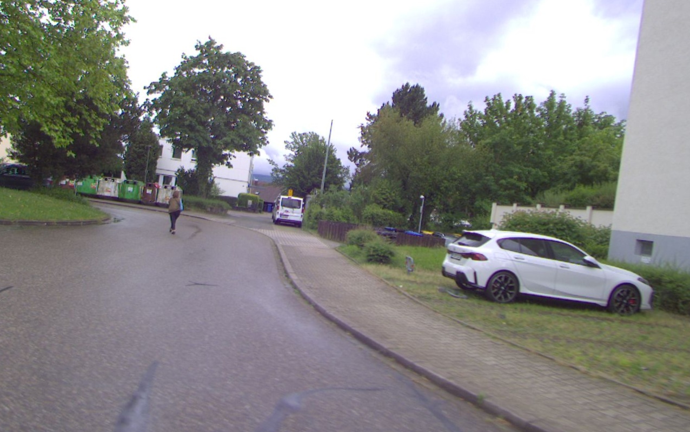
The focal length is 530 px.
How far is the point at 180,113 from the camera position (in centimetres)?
3637

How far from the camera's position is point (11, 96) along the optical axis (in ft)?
58.3

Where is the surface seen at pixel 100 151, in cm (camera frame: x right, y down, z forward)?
(-1159, -294, 2418)

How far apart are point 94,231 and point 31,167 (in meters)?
9.56

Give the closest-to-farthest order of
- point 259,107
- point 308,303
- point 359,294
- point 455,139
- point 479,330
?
point 479,330, point 308,303, point 359,294, point 455,139, point 259,107

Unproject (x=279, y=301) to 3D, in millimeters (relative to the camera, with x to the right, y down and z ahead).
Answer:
(-1119, 1381, 8936)

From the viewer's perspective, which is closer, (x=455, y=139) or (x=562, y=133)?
(x=455, y=139)

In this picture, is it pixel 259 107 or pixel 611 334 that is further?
pixel 259 107

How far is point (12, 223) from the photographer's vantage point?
48.0 ft

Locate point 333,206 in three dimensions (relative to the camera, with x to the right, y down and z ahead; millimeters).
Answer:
(-889, -626, 37346)

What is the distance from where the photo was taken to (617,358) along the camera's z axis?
7517 mm

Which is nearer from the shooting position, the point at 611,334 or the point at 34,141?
the point at 611,334

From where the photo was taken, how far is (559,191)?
38760mm

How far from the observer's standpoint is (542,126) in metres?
47.0

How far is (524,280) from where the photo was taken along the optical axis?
1138cm

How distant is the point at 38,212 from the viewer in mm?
16568

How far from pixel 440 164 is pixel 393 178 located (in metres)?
3.54

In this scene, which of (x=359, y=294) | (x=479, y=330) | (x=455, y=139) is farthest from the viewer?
(x=455, y=139)

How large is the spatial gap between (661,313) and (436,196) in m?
27.8

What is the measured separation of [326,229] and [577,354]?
855 inches

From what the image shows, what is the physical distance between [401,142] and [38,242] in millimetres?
30200

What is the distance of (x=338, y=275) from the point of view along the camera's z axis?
43.4 ft

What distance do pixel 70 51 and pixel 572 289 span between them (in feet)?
61.1
